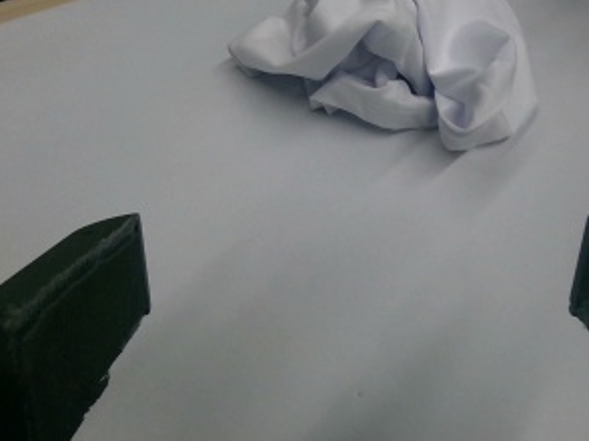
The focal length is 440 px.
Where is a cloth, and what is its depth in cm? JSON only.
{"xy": [403, 45], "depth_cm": 22.2}
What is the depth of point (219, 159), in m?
0.239
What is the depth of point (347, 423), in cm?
15.1
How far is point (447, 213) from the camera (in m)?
0.216
